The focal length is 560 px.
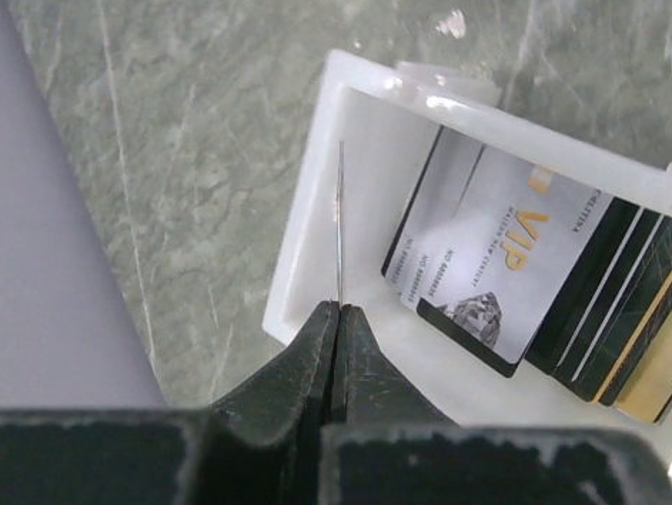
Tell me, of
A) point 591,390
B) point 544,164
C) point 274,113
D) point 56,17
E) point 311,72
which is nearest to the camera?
point 544,164

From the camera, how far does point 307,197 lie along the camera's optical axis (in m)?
0.214

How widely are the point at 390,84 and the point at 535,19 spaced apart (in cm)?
8.8

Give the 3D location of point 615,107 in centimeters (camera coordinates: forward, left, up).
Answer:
(21.5, -11.1, 5.8)

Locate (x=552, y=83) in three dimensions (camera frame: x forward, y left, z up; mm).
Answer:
(227, -91, 71)

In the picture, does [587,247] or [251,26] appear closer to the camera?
[587,247]

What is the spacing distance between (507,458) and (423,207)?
8.64 inches

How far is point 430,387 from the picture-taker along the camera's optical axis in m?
0.221

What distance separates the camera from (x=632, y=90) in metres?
0.210

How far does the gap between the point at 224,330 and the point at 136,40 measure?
20.1cm

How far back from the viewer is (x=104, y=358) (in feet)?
1.463

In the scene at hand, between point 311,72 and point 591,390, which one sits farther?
point 311,72

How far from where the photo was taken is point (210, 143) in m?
0.353

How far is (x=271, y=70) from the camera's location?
31.3 centimetres

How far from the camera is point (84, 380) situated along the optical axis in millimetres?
431

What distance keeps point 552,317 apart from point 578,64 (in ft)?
0.342

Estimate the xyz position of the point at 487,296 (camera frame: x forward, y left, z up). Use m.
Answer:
(0.235, -0.064, -0.018)

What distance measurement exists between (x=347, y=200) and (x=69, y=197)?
326 millimetres

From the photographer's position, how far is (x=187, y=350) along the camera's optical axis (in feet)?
1.355

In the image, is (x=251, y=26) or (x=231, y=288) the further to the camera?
(x=231, y=288)

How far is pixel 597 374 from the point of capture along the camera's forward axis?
0.738 feet

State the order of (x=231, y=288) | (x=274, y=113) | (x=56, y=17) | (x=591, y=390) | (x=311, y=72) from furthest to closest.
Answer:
(x=56, y=17)
(x=231, y=288)
(x=274, y=113)
(x=311, y=72)
(x=591, y=390)

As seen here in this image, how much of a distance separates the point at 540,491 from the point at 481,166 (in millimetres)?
205
